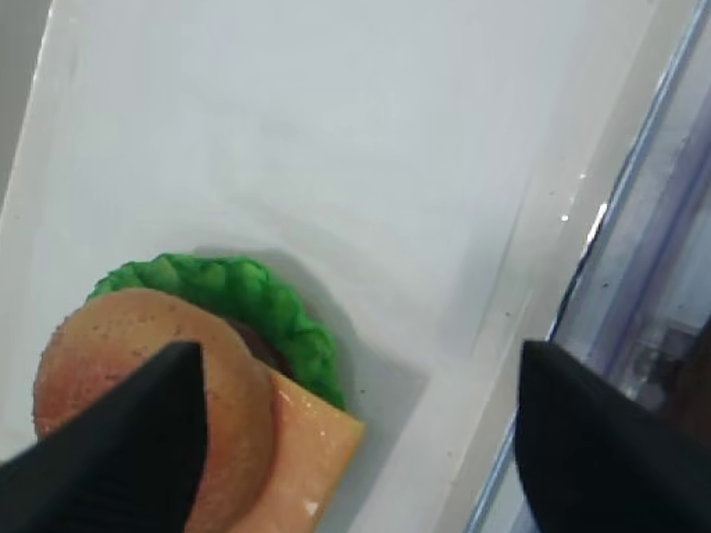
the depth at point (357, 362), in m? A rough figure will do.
0.28 meters.
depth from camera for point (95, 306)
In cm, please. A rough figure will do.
23 centimeters.
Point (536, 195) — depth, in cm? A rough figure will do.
25 centimeters.
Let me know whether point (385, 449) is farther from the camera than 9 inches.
Yes.
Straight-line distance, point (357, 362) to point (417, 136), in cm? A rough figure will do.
10 centimeters.
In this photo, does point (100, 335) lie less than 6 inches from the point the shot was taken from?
No.
